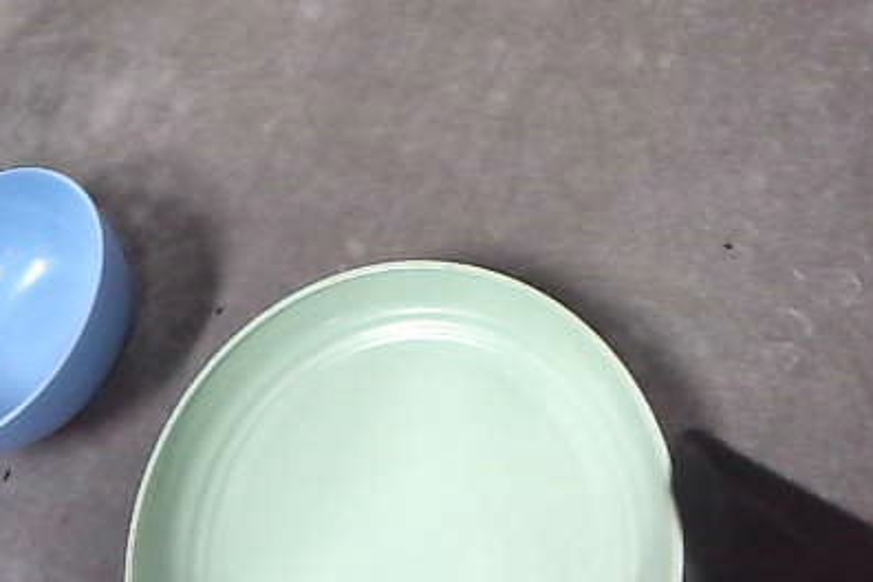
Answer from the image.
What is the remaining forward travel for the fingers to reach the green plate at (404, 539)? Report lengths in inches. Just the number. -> 7.3
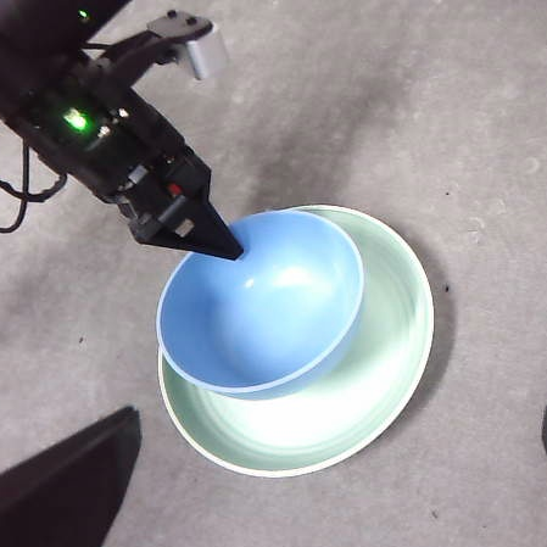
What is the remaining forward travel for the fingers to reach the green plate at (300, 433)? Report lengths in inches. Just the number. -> 8.1
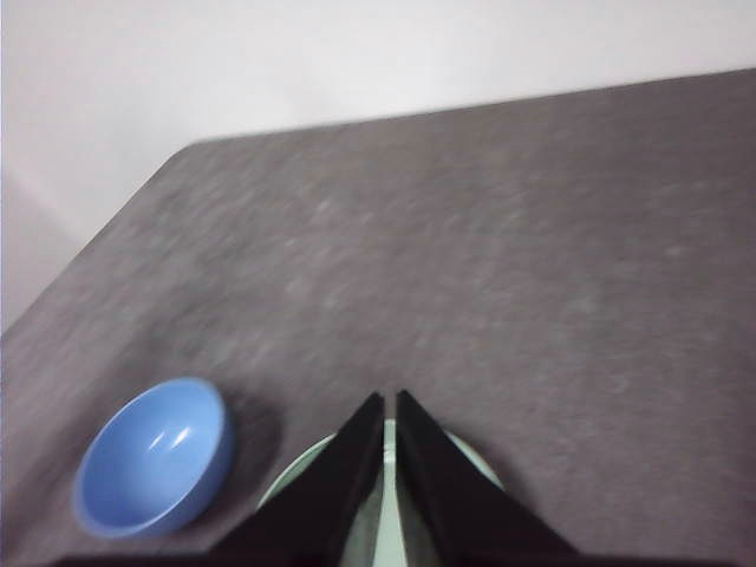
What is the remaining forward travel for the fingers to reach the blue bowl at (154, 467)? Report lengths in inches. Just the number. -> 11.4
